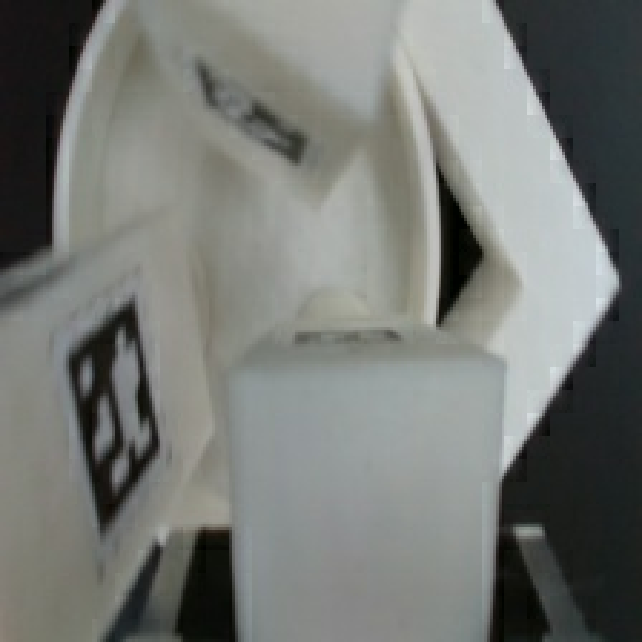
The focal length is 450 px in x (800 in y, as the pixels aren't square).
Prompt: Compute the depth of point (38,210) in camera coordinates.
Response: 0.146m.

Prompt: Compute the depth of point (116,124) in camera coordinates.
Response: 0.132m.

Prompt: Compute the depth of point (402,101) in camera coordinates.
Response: 0.120m.

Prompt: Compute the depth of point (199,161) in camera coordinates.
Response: 0.140m.

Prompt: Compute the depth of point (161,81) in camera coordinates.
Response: 0.133m.

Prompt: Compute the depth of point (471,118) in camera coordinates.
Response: 0.118m.

